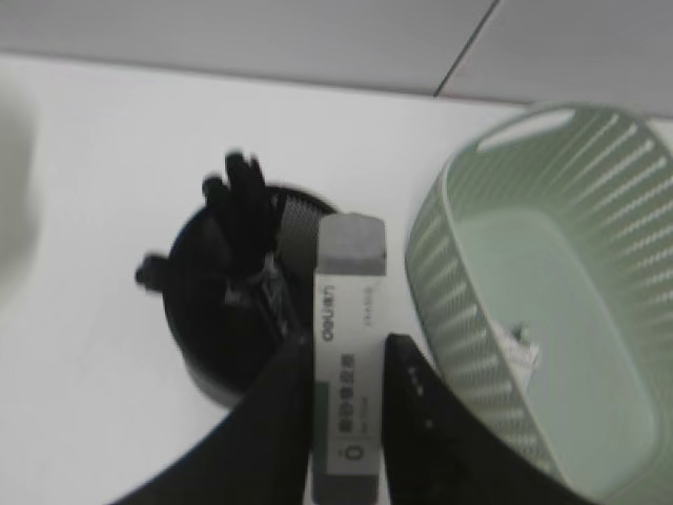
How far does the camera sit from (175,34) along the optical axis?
307 millimetres

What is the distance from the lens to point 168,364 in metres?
0.28

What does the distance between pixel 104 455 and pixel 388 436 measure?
0.20 metres

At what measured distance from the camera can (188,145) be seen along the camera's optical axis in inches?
12.61

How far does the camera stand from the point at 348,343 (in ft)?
0.36

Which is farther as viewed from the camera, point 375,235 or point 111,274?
point 111,274

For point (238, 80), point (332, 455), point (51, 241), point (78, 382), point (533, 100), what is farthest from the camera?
point (533, 100)

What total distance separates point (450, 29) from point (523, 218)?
13.6cm

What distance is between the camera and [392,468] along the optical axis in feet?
0.33

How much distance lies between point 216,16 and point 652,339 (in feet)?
1.09

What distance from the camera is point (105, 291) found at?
0.28m

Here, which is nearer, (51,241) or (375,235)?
(375,235)

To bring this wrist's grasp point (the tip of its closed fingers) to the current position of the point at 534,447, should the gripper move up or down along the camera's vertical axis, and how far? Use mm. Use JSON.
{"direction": "down", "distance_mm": 56}

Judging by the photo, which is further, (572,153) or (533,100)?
(533,100)

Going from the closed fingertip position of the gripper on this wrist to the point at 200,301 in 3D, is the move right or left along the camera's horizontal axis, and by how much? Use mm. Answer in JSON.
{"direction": "left", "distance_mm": 57}

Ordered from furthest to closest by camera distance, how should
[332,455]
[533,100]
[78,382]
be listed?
[533,100] > [78,382] > [332,455]

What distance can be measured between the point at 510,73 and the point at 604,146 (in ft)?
0.30

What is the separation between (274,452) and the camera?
7.3cm

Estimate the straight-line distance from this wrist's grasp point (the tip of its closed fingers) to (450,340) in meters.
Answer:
0.17

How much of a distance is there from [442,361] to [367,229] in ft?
0.65

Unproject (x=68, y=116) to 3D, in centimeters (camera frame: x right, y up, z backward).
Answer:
(-15.8, 7.0, -30.9)

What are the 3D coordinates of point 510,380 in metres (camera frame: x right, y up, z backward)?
(0.076, -0.064, -0.228)

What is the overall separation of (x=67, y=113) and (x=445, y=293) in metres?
0.24

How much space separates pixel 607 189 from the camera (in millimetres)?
329

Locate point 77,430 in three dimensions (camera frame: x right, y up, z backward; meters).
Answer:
(-0.127, -0.096, -0.256)

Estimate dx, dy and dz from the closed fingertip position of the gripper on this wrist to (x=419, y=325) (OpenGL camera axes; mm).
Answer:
(48, -20, -195)

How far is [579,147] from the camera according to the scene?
12.58 inches
